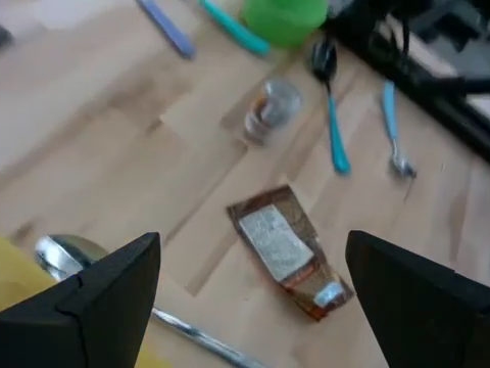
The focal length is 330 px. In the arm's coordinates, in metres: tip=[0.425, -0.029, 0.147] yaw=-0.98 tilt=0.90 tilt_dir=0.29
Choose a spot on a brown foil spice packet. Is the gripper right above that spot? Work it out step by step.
Brown foil spice packet: at (273, 224)
Where the gripper would land: (161, 310)
Gap right in the image: about 0.096 m
Gap up in the image: about 0.081 m
Image right, in the arm's axes = (cos(yaw), sin(yaw)) = (cos(-0.98), sin(-0.98)) = (0.557, -0.830)
Image up, in the arm's axes = (-sin(yaw), cos(yaw)) = (0.830, 0.557)
Move = gap right * image right + gap up * image up = 0.096 * (0.557, -0.830) + 0.081 * (0.830, 0.557) = (0.121, -0.035) m
New position = tip + move = (0.425, -0.029) + (0.121, -0.035) = (0.546, -0.064) m
Length of the move = sqrt(0.121^2 + (-0.035)^2) = 0.126 m
Lined up (within 0.02 m)? 0.126 >= 0.02, so no
